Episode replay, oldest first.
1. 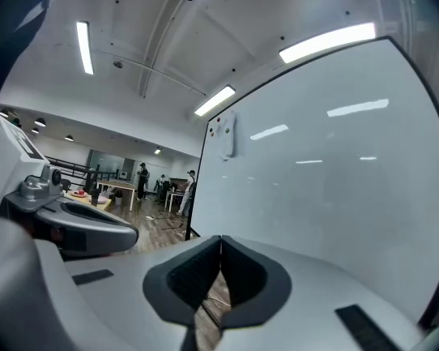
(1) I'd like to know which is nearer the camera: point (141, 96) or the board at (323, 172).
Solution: The board at (323, 172).
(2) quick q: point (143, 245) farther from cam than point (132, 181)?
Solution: No.
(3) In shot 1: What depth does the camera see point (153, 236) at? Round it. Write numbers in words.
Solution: Seven feet.
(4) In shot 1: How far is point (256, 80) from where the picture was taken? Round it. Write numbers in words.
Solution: Six feet.
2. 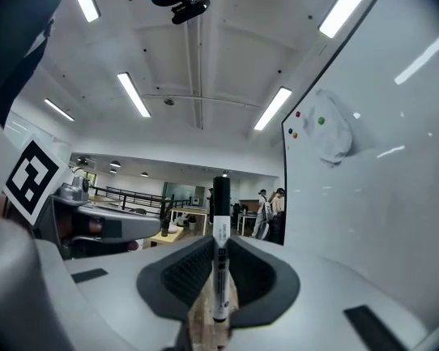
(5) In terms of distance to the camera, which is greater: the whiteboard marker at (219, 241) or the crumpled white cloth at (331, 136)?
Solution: The crumpled white cloth.
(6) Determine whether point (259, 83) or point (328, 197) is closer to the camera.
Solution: Point (328, 197).
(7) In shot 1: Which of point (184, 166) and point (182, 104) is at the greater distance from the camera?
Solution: Point (184, 166).
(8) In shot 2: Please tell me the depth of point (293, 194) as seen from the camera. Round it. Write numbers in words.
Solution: Two feet.
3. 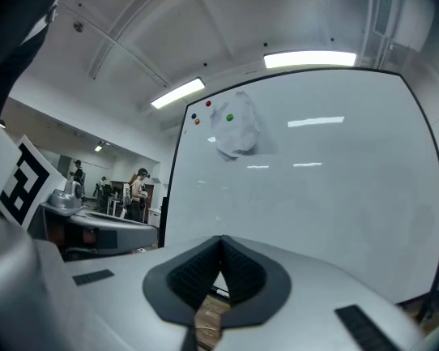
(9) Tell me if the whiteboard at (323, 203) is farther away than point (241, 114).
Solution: No.
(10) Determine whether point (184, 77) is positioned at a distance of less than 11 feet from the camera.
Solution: Yes.
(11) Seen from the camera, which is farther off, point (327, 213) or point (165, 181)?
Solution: Point (165, 181).
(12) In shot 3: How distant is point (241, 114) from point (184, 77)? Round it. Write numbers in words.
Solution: Eight feet.
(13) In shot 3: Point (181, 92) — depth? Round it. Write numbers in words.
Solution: Six feet.
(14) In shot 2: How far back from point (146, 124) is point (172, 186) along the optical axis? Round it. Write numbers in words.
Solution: Five feet.
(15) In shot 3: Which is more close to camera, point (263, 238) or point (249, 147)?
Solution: Point (263, 238).
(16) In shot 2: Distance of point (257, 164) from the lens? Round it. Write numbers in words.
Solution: Twelve feet.
